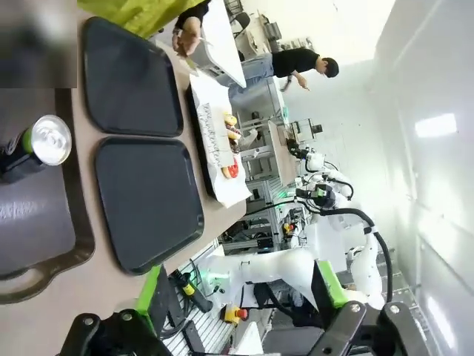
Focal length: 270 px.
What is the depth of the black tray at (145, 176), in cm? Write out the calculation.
Real span ≈ 25.9 cm
Edges: (136, 139), (164, 259)
Span in pixels = √((164 - 136)² + (259 - 139)²) = 123 px
Depth = focal length × real span / span in pixels = 270 × 25.9 / 123 = 56.9 cm
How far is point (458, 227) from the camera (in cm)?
206.7
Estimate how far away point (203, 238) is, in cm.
73.1
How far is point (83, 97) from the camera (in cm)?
40.9
